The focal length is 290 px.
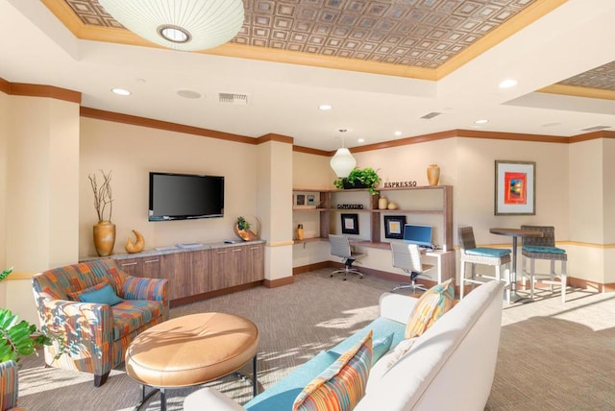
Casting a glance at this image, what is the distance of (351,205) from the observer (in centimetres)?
611

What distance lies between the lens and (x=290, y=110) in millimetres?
3672

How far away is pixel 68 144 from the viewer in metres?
3.03

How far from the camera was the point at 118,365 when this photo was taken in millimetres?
2590

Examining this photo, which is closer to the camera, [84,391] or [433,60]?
[84,391]

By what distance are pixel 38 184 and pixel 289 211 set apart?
3329 millimetres

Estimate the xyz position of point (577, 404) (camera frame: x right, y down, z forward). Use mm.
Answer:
(1977, 1463, 2117)

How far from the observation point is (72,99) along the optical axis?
305 centimetres

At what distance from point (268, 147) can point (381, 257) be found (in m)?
3.07

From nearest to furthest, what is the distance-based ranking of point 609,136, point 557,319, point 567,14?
point 567,14, point 557,319, point 609,136

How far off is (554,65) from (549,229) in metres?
3.34

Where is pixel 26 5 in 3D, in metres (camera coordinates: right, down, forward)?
(-1.81, -1.29, 1.86)

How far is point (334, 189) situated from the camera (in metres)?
6.27

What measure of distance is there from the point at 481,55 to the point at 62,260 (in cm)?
456

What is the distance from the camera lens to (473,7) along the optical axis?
2156 millimetres

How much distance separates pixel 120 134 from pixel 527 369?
5.25 metres

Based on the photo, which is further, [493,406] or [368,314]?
[368,314]

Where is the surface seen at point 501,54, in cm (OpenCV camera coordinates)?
(161, -126, 241)

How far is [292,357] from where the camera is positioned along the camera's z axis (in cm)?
274

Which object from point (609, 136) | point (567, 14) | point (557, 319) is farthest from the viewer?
point (609, 136)

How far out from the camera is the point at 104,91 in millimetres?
3074

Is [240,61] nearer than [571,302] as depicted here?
Yes

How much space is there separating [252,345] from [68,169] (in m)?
2.70
